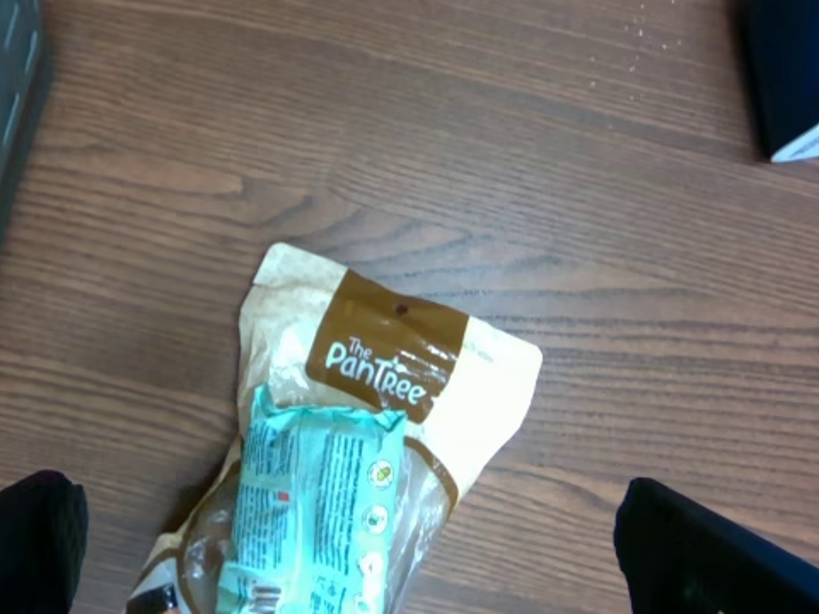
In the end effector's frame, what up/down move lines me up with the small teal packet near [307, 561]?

141 mm down

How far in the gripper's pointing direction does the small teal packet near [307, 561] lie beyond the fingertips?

roughly 103 mm

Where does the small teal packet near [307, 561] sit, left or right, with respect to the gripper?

left

